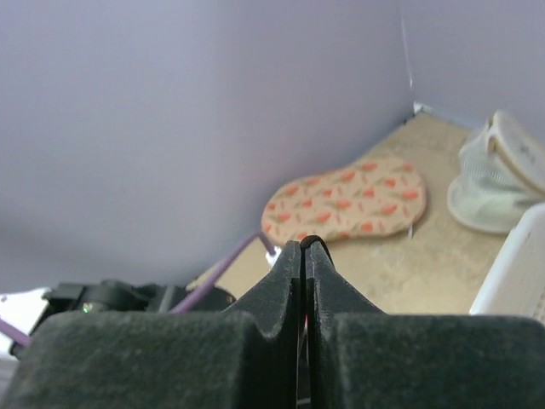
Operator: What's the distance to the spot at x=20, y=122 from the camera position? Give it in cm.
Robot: 53.7 cm
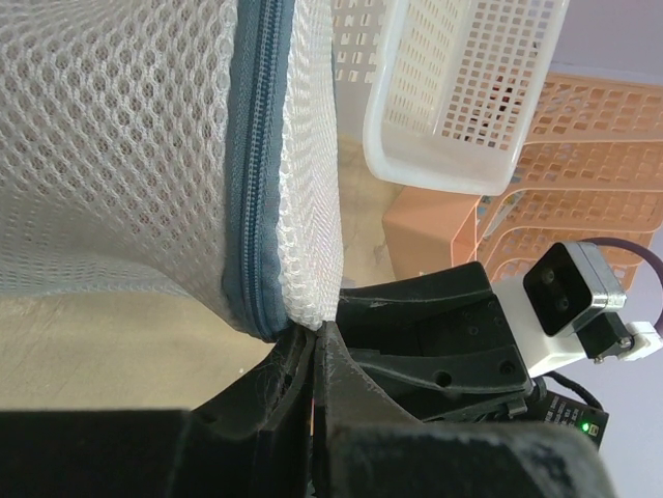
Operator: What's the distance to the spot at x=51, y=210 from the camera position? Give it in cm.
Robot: 11.9 cm
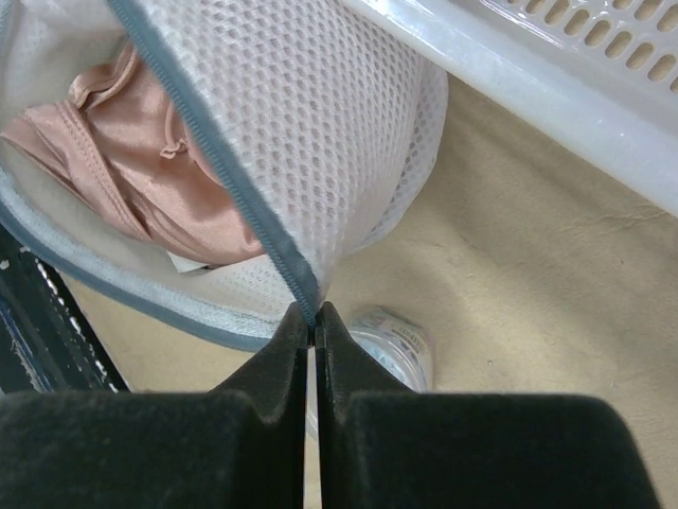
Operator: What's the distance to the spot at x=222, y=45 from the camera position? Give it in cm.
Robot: 11.4 cm
